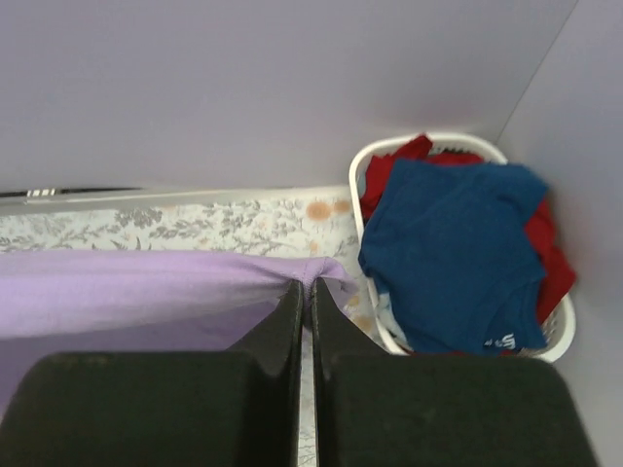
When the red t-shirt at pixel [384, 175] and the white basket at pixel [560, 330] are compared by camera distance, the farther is the red t-shirt.
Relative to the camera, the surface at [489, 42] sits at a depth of 46.0 centimeters.
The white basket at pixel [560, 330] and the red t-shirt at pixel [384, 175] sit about 29.6 centimeters from each other.
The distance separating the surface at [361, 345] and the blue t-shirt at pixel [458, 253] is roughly 38.6 centimeters.
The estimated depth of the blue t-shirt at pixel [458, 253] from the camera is 43.5 centimeters.
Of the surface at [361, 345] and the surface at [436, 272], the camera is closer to the surface at [361, 345].
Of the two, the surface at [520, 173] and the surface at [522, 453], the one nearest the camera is the surface at [522, 453].
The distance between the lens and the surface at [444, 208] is 45.3 centimeters.
